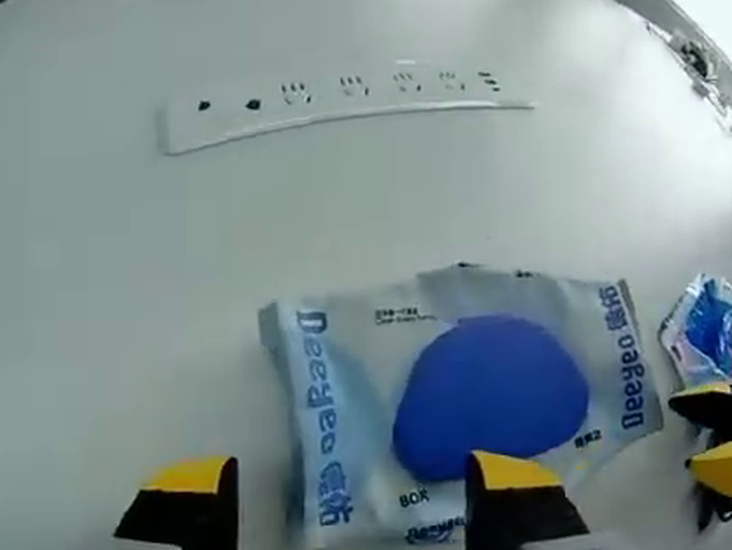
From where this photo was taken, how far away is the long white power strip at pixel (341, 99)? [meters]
0.234 m, roughly.

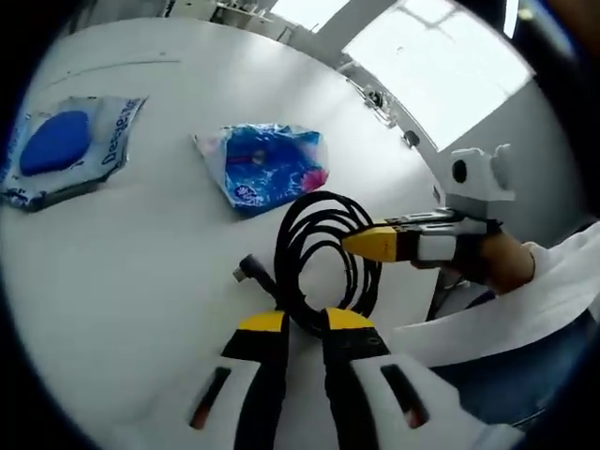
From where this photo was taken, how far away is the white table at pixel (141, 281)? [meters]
0.087 m, roughly.

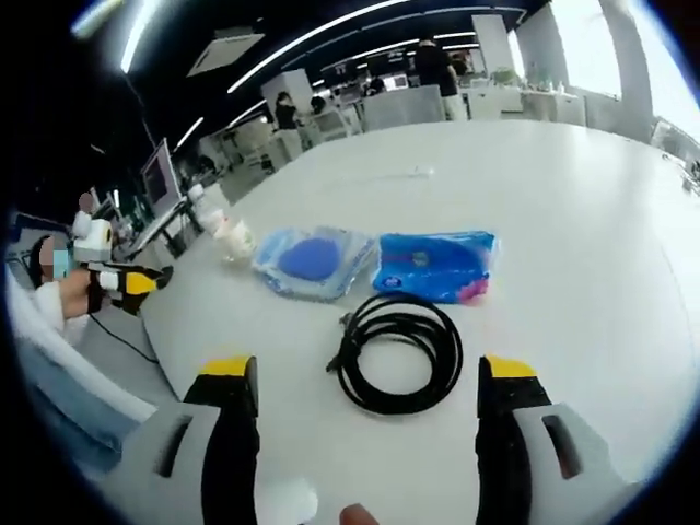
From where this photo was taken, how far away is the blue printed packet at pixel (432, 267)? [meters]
0.253 m, roughly.

